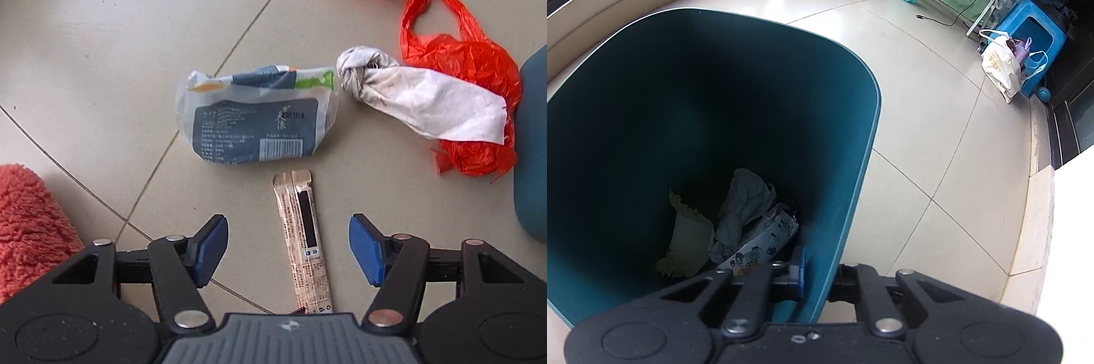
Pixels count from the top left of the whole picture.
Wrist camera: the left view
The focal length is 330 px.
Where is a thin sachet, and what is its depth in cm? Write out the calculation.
Position in the image: (303, 242)
Endpoints: (286, 246), (320, 240)
Span in pixels = sqrt((320 - 286)**2 + (246 - 240)**2) = 35 px
Actual span ~ 2.8 cm
Depth = focal length * actual span / span in pixels = 330 * 2.8 / 35 = 26.4 cm
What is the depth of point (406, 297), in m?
0.07
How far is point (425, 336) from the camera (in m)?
0.05
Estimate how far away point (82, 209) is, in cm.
25.5
